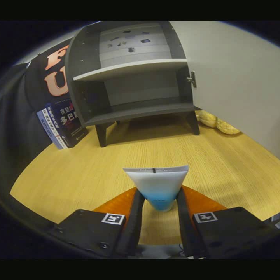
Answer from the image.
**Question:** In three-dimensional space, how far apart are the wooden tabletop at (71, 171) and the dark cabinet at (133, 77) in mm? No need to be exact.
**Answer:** Approximately 578 millimeters.

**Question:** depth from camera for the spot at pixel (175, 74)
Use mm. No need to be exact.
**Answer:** Approximately 585 millimeters.

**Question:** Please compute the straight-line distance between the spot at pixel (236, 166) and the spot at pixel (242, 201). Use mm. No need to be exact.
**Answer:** Approximately 108 millimeters.

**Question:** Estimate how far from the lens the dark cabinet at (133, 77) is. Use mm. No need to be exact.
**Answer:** Approximately 607 millimeters.

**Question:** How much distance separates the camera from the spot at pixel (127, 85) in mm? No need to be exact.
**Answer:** Approximately 637 millimeters.

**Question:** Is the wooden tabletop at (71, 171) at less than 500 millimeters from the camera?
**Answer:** Yes.

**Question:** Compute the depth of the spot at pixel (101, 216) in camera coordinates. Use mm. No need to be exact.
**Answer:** Approximately 69 millimeters.

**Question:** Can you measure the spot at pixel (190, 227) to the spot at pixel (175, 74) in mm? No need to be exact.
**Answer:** Approximately 723 millimeters.

